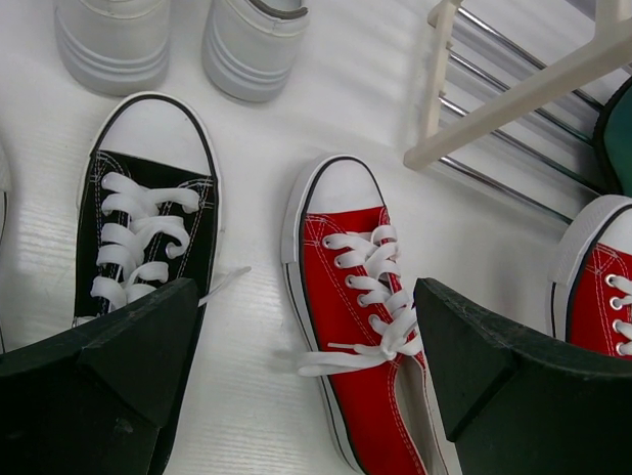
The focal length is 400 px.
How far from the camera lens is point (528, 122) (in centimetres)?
46.3

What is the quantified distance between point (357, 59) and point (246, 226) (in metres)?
0.197

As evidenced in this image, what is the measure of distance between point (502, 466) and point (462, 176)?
1.194 ft

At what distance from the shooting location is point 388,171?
371 mm

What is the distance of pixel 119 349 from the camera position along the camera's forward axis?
9.4cm

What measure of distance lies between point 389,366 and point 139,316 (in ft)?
0.691

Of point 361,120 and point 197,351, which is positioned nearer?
point 197,351

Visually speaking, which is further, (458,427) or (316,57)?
(316,57)

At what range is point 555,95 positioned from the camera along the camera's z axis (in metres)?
0.247

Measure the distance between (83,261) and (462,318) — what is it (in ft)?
0.683

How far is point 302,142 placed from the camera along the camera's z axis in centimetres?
33.9

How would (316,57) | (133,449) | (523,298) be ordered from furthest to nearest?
(523,298) > (316,57) > (133,449)

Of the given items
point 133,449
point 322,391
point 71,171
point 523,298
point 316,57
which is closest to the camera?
point 133,449

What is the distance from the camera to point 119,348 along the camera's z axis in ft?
0.308

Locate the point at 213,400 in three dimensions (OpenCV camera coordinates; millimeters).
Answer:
(-71, 113, 276)

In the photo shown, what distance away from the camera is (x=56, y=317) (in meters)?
0.247

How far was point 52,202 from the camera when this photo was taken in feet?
0.842

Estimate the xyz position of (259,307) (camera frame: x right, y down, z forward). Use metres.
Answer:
(-0.043, 0.053, 0.300)

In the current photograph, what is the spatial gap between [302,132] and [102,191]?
6.63 inches

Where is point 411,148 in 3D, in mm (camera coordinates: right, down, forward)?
(89, -83, 373)

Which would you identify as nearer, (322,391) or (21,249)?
(21,249)

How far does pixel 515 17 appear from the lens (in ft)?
1.610

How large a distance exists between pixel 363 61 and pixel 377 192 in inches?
5.80
